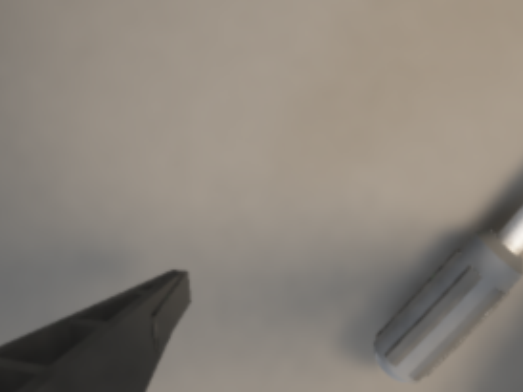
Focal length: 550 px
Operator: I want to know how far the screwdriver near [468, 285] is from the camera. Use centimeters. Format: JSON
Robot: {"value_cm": 13.7}
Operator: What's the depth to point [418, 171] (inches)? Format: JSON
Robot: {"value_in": 5.9}
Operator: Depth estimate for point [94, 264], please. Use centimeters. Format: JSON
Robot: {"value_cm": 17.3}
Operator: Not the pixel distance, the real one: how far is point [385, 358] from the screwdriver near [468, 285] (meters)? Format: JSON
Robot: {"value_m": 0.033}
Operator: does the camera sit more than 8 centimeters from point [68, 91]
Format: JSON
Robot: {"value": true}
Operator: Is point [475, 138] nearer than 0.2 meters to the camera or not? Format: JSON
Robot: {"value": true}
